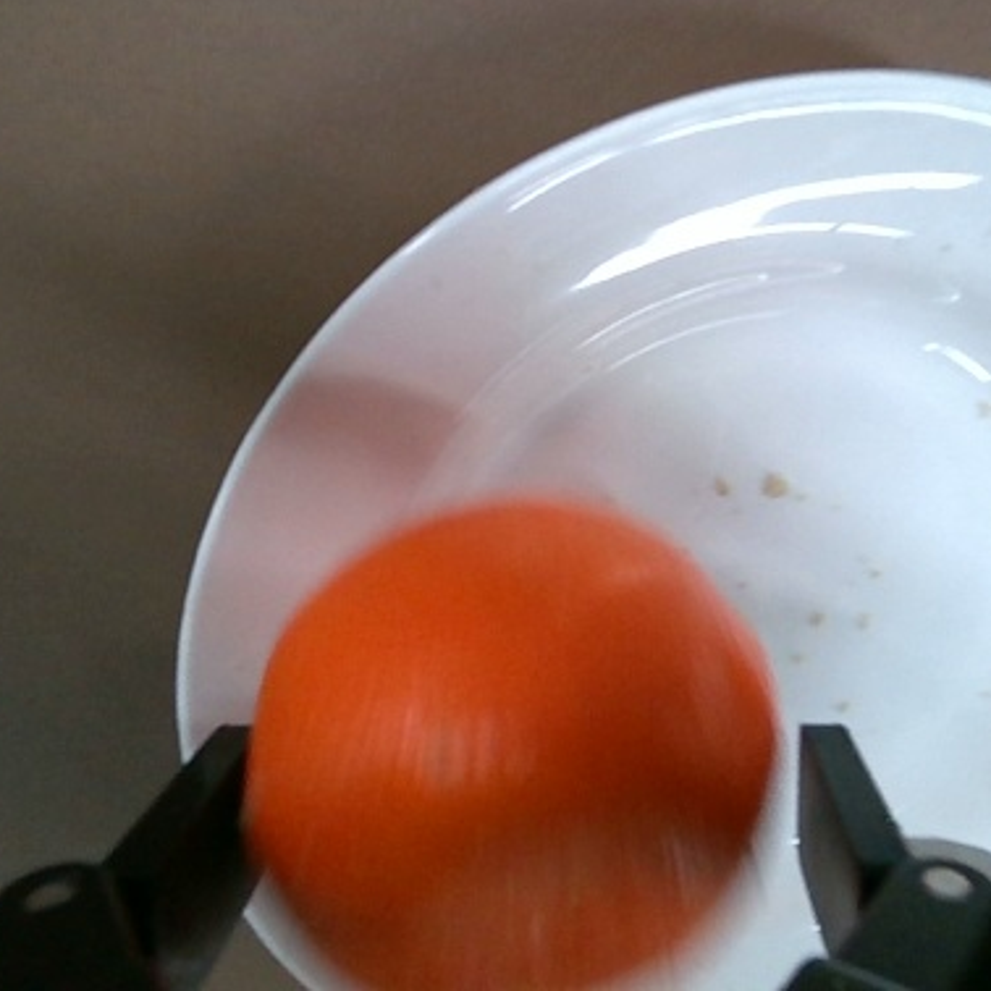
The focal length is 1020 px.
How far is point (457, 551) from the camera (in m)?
0.134
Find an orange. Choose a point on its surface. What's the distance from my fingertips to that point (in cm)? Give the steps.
Where the fingertips would meet: pixel (534, 757), depth ≈ 16.4 cm
Orange: pixel (512, 766), depth ≈ 11.7 cm
Forward = object depth - fingertip depth = 11.7 - 16.4 = -4.7 cm
Right of the fingertips ≈ 0.0 cm
Down from the fingertips ≈ -1.7 cm
Straight-line distance = sqrt(forward^2 + right^2 + down^2) = sqrt((-4.7)^2 + 0.0^2 + (-1.7)^2) = 5.0 cm
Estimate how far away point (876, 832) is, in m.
0.120
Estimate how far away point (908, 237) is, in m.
0.181
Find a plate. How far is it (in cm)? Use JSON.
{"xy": [952, 373], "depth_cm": 19.9}
